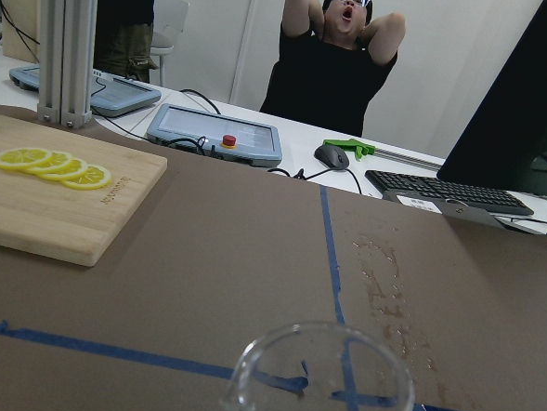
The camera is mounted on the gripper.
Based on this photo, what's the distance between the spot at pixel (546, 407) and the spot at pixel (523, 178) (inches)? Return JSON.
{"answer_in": 20.6}
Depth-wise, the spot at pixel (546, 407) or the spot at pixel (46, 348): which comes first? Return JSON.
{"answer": "spot at pixel (46, 348)"}
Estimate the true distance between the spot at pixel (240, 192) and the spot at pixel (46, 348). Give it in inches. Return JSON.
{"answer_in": 13.2}
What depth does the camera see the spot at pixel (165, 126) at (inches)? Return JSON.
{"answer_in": 37.3}
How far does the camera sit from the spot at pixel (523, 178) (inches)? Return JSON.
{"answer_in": 31.2}
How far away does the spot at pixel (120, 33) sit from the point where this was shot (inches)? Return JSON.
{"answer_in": 58.9}
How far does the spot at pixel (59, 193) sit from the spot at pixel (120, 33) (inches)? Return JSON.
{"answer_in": 48.7}
